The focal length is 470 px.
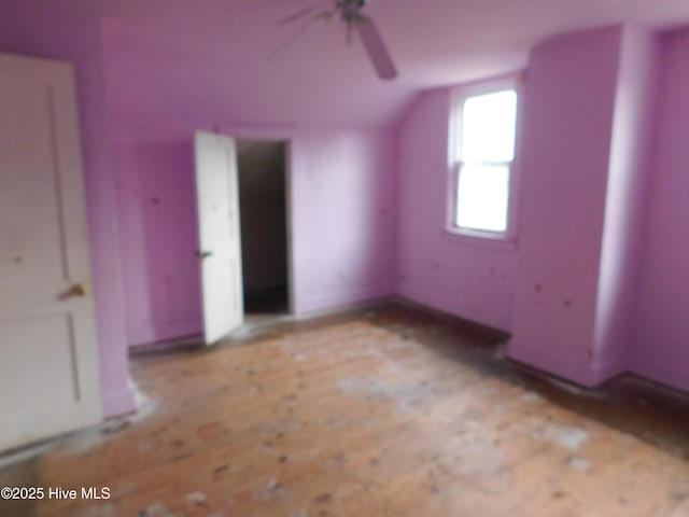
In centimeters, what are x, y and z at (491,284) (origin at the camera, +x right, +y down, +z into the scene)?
(142, 26, 456)

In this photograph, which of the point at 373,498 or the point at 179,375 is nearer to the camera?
the point at 373,498

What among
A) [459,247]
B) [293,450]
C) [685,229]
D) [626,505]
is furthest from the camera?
[459,247]

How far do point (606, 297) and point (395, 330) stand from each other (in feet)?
6.19

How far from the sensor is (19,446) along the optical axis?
2.62 metres

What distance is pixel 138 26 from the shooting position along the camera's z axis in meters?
2.84

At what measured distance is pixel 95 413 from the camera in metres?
2.84

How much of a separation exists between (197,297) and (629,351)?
3.65 meters

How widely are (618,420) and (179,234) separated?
3.67 meters

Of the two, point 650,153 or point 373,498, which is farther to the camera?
point 650,153

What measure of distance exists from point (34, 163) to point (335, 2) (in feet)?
5.90

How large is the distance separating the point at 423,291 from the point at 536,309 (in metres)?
1.84

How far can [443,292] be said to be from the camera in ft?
16.8

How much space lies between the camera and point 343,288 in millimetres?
5371

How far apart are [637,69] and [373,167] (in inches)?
110

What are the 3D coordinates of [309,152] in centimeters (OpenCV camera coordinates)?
(-37, -111, 492)

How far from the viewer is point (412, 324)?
4.71m

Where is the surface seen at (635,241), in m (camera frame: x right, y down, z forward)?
(2.11, -0.12, 3.41)

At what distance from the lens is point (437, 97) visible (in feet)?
15.9

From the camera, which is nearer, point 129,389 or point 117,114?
point 129,389

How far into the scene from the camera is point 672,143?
3229mm

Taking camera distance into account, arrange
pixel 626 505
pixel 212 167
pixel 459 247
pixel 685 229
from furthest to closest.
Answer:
pixel 459 247, pixel 212 167, pixel 685 229, pixel 626 505

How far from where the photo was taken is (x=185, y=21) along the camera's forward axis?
2.73 m
